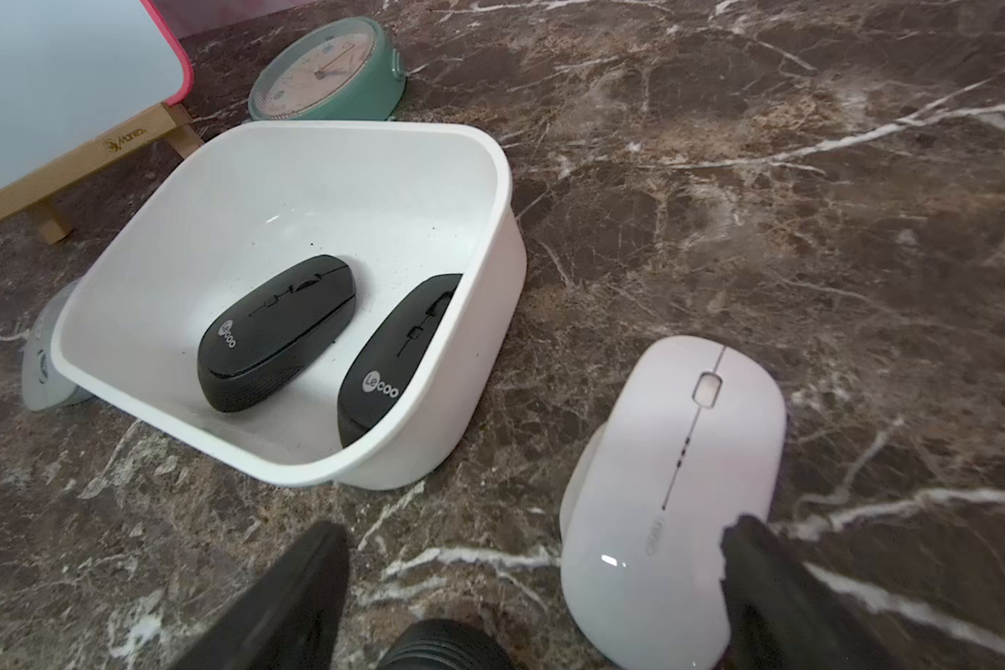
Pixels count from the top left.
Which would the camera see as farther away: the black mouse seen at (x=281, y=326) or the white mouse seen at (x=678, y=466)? The black mouse
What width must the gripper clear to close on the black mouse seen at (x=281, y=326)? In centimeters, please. 5.1 cm
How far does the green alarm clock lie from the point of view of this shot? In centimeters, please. 38.2 cm
